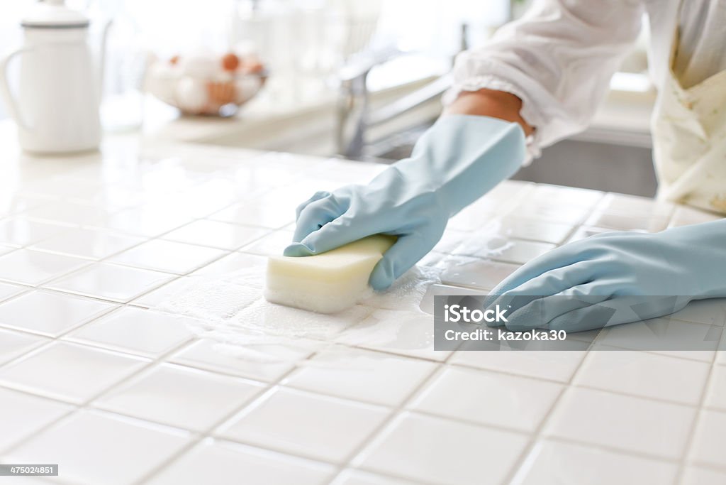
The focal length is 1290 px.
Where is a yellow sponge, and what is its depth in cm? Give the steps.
Location: (325, 276)
Edge pixels: (264, 294), (395, 241)
Size in the image = √((395 - 264)² + (294 - 241)²) = 141 px
True size ≈ 10.9 cm
Depth = focal length × true size / size in the image = 1290 × 10.9 / 141 = 99.7 cm
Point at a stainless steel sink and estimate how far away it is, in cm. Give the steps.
Location: (565, 163)
Edge pixels: (373, 146), (654, 172)
Size in the image = √((654 - 373)² + (172 - 146)²) = 282 px
True size ≈ 46.4 cm
Depth = focal length × true size / size in the image = 1290 × 46.4 / 282 = 212.3 cm
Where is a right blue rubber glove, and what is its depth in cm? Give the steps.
Location: (415, 193)
Edge pixels: (286, 254), (523, 132)
Size in the image = √((523 - 286)² + (254 - 132)²) = 267 px
True size ≈ 23.0 cm
Depth = focal length × true size / size in the image = 1290 × 23.0 / 267 = 111.1 cm
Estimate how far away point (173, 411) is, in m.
0.853
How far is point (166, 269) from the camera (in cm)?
107.0
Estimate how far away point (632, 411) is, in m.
0.866
